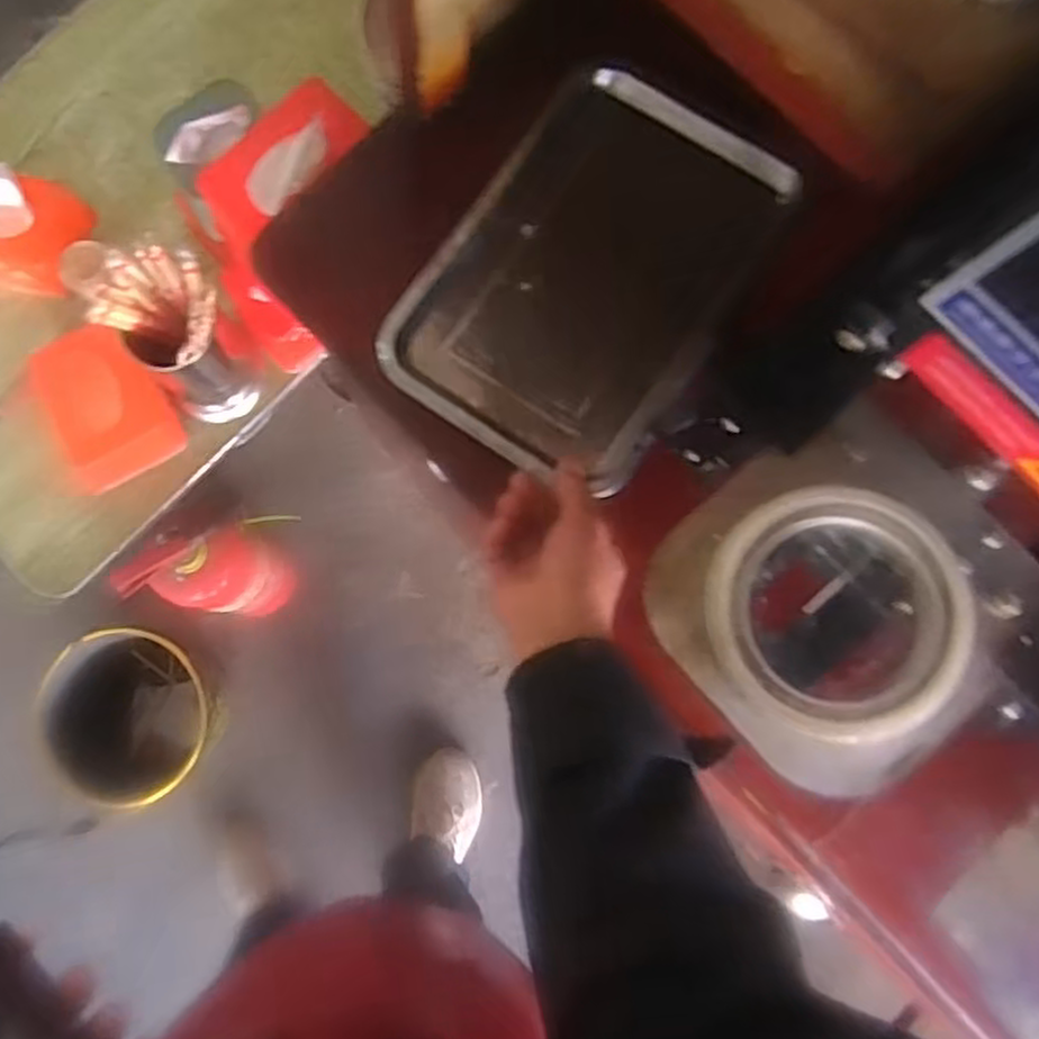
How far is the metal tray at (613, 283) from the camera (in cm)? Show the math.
Endpoints: (690, 108), (477, 441)
Real size ≈ 28.4 cm
Size in the image = sqrt((690 - 477)^2 + (441 - 108)^2) = 395 px
Focal length ≈ 850 px
Depth = focal length * real size / size in the image = 850 * 28.4 / 395 = 61.1 cm
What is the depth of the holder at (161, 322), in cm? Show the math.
Endpoints: (105, 251), (259, 401)
Real size ≈ 21.6 cm
Size in the image = sqrt((259 - 105)^2 + (401 - 251)^2) = 215 px
Depth = focal length * real size / size in the image = 850 * 21.6 / 215 = 85.4 cm
